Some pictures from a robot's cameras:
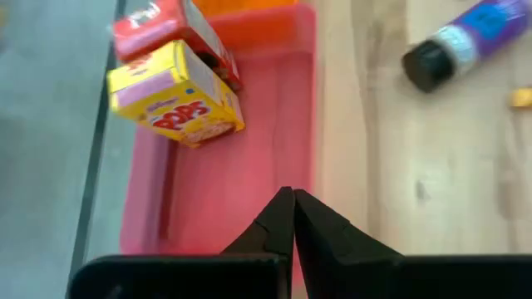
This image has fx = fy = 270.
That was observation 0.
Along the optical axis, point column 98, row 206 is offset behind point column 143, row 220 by 115cm.
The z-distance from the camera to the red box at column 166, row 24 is 22cm.
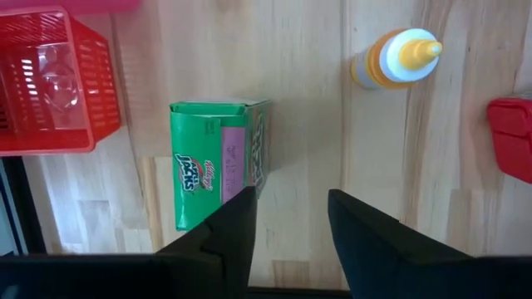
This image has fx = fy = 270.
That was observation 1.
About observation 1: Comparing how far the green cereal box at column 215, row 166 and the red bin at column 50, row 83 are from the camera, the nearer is the green cereal box.
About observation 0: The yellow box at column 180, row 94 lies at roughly 22cm from the camera.
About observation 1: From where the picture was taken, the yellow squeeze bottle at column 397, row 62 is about 14cm away.
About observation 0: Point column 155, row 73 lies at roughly 21cm from the camera.
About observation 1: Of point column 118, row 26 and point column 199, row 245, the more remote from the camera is point column 118, row 26.
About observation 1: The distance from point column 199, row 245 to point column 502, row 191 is 29cm.
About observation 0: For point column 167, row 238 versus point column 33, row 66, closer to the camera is point column 167, row 238.
